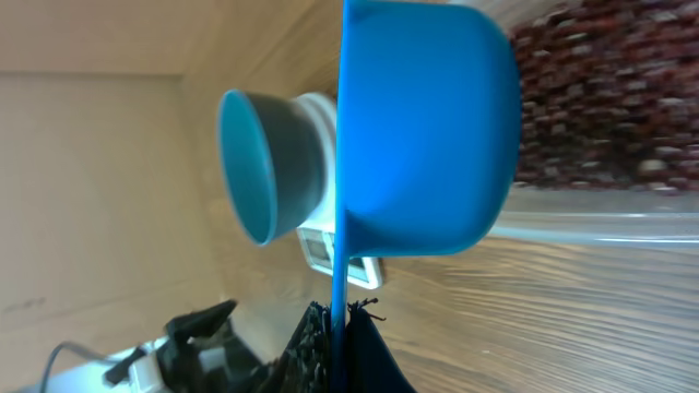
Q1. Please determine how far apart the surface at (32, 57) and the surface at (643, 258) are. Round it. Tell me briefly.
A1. Straight line: 107 centimetres.

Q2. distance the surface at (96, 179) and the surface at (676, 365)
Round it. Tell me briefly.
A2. About 114 centimetres.

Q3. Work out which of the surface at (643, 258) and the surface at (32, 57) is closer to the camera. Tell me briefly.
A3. Looks like the surface at (643, 258).

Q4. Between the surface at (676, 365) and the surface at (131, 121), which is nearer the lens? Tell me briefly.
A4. The surface at (676, 365), it seems.

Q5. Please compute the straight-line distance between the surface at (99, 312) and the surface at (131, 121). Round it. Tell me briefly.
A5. I'd say 53 centimetres.

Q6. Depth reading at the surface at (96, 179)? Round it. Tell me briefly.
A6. Depth: 94 centimetres.

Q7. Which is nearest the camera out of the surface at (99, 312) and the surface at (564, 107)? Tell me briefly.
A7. The nearer one is the surface at (564, 107).

